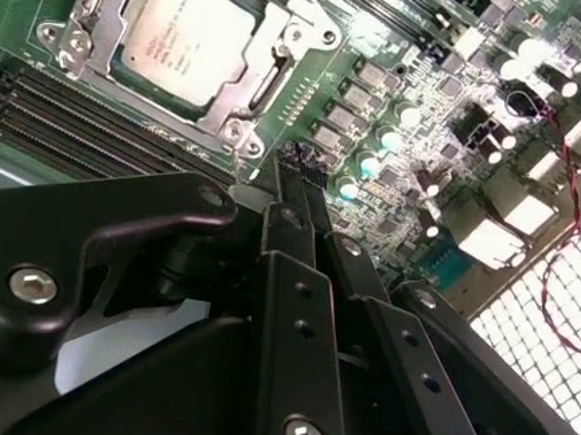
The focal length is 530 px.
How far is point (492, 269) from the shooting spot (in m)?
0.242

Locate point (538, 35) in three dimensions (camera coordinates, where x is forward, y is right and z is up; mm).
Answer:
(211, 96, 70)

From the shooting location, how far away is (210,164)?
23.4cm

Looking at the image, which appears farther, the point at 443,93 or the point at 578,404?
the point at 443,93

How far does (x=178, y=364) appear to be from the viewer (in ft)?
0.246

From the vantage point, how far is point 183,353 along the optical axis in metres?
0.077

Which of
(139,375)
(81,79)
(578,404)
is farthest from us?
(81,79)

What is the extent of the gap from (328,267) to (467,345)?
0.033m

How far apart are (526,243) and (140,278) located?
178mm

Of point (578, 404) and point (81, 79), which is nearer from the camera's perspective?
point (578, 404)

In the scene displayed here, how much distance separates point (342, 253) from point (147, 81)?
4.97 inches

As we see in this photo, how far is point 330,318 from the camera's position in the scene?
91 millimetres

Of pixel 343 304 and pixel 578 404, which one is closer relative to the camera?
pixel 343 304

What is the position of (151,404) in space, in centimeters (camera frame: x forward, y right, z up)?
(6.7, -1.8, -2.4)

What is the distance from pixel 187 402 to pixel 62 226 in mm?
34

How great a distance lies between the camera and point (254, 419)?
65 millimetres

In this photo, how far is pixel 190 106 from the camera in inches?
8.49

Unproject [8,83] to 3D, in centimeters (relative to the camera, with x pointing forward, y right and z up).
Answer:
(19.9, -11.0, 5.2)

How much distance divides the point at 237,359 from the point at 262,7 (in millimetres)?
153

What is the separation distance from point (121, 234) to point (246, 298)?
0.084 feet

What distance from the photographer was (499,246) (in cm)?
22.8

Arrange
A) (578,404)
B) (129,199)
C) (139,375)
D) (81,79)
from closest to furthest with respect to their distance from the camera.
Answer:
(139,375)
(129,199)
(578,404)
(81,79)

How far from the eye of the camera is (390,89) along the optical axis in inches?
8.64
